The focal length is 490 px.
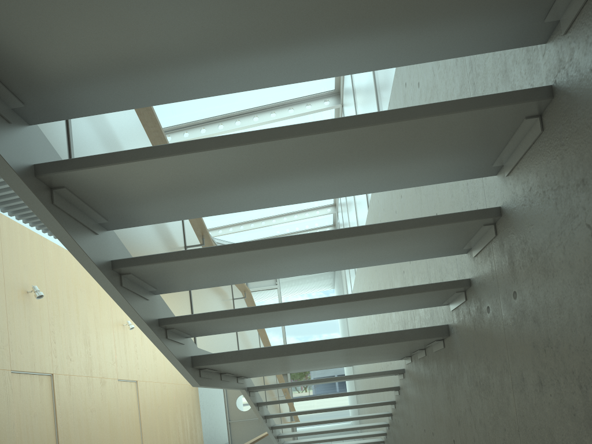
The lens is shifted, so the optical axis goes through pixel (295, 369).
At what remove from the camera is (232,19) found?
45.8 inches

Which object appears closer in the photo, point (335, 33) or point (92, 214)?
point (335, 33)

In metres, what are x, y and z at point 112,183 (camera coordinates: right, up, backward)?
(-0.58, 0.59, -1.56)

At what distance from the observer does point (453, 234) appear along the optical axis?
199 cm

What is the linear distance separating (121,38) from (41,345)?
6.60m

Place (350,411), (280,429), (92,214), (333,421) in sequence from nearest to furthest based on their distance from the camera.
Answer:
1. (92,214)
2. (333,421)
3. (280,429)
4. (350,411)

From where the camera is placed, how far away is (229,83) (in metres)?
1.39

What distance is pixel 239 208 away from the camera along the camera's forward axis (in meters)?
1.88

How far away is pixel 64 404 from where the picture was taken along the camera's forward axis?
7.36 m

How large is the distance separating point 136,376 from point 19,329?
3.82 meters

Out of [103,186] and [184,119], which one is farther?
[184,119]

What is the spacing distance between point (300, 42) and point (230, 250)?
0.80 metres

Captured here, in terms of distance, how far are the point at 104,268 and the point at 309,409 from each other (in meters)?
12.9

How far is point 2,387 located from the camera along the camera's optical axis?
19.7ft

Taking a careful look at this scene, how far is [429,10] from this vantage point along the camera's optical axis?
3.95 ft

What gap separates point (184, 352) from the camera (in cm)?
280

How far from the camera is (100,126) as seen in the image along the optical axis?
2047mm

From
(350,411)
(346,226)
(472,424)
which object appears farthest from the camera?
(350,411)

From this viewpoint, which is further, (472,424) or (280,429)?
(280,429)

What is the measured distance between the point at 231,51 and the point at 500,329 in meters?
1.40

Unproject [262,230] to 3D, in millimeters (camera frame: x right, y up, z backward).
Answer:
(-967, 4017, -14290)

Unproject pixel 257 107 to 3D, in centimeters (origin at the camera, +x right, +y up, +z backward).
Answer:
(-63, 430, -807)

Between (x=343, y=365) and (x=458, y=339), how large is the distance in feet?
5.72
